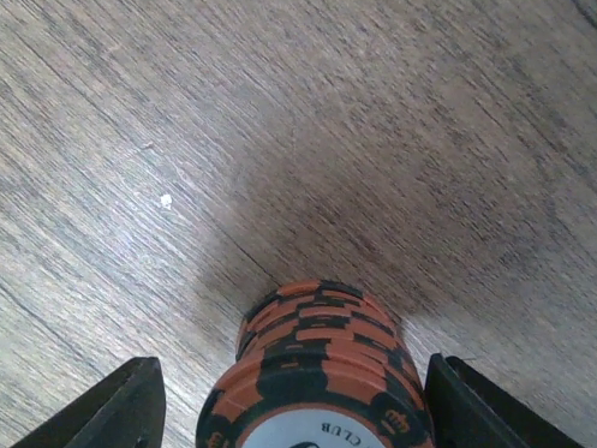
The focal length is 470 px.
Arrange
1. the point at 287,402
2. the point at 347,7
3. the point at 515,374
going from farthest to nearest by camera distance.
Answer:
the point at 515,374 > the point at 347,7 > the point at 287,402

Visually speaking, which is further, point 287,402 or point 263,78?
point 263,78

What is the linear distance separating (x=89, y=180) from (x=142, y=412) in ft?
0.179

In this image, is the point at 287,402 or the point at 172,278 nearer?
the point at 287,402

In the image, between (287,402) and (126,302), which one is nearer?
(287,402)

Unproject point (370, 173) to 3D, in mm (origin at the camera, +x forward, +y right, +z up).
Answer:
(104, 16, 11)

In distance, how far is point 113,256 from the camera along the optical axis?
4.44 inches

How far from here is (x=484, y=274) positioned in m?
0.109

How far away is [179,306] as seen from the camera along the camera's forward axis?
0.379 ft

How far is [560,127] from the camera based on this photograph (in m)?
0.100

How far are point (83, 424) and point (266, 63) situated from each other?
0.075 meters

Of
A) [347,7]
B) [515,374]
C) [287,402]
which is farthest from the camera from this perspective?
[515,374]

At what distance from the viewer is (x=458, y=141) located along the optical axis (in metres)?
0.102

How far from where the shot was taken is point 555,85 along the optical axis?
98 millimetres

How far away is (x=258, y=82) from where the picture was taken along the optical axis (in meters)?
0.100

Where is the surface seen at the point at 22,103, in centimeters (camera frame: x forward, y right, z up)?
(10.4, -6.3, 2.7)

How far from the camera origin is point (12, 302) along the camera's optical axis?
4.63 inches

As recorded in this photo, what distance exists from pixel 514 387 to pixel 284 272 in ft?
0.209

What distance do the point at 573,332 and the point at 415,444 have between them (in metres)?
0.061

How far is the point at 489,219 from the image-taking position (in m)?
0.106

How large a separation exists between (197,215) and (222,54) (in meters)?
0.036

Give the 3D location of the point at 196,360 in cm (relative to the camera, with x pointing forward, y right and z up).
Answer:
(11.9, -2.6, -3.5)

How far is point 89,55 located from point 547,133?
0.101m
